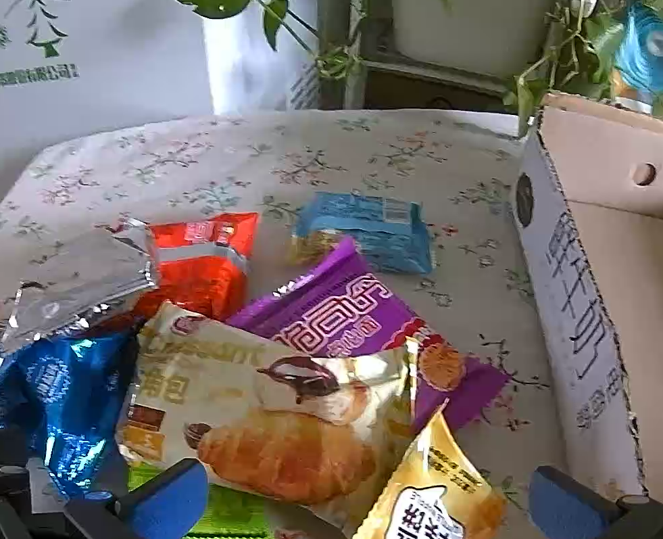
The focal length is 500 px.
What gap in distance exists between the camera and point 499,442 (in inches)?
8.41

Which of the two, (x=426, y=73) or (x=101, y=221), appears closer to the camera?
(x=101, y=221)

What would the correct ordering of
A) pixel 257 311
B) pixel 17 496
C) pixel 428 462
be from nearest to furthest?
pixel 17 496, pixel 428 462, pixel 257 311

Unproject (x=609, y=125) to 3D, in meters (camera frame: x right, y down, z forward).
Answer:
(0.169, -0.096, 0.271)

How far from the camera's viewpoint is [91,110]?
450mm

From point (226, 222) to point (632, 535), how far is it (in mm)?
248

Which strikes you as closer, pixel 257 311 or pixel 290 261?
pixel 257 311

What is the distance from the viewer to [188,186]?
13.91 inches

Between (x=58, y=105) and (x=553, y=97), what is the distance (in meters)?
0.460

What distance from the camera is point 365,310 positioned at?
22.6cm

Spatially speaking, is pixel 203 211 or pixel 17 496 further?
pixel 203 211

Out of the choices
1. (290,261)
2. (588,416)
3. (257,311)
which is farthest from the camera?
(290,261)

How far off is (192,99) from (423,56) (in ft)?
1.102

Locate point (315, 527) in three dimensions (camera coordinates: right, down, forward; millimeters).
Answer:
(-8, 105, 188)

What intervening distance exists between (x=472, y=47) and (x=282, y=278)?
1.511 ft

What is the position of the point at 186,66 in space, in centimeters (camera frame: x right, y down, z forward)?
(-12.4, -17.6, 39.5)

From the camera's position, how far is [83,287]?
0.602 feet

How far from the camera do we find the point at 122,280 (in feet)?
0.604

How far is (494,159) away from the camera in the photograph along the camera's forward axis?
38.6 centimetres

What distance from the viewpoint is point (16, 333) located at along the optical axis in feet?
0.574

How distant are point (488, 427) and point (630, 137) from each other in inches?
8.11

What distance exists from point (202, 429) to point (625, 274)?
10.21 inches

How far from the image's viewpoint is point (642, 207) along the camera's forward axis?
308 mm
